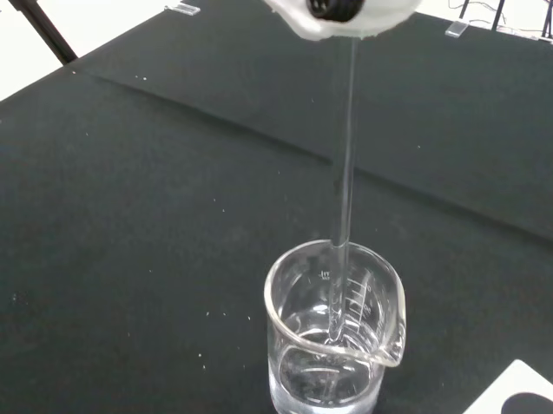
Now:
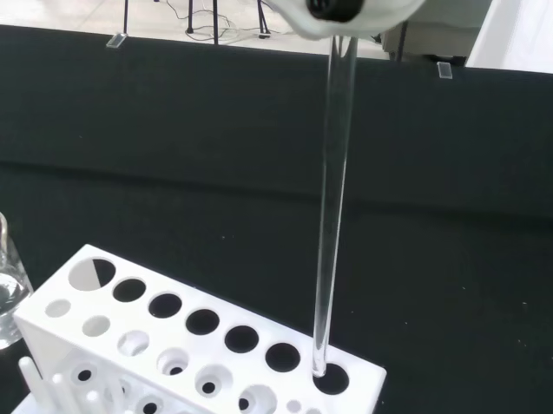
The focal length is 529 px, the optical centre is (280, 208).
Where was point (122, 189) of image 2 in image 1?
[478, 235]
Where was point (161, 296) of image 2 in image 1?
out of view
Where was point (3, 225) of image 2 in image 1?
[396, 288]
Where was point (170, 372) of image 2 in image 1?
out of view
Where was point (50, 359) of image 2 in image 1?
out of view
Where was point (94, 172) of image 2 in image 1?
[438, 200]
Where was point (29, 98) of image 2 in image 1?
[357, 84]
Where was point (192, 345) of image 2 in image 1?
out of view
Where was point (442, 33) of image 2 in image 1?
out of view
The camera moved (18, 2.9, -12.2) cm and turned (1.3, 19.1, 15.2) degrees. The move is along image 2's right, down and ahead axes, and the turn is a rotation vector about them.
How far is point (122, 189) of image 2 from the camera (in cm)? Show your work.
Same point in image 1: (478, 235)
Lens distortion: small
Without the rotation = (478, 235) rotated by (-1.3, -19.1, -15.2) degrees = (297, 218)
Shift in x = 297 − 122 = 175 px
Pixels from centre = 297 − 280 = 17 px
Depth = (focal length × move right − pixels from centre × move ahead) / shift = (529 × 18 − 17 × (-12.2)) / 175 = (9522 − (-207.4)) / 175 = 9729.4 / 175 = 55.6 cm
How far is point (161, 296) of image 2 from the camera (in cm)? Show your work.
Same point in image 1: out of view, so can't triangulate
Depth ≈ 36.5 cm
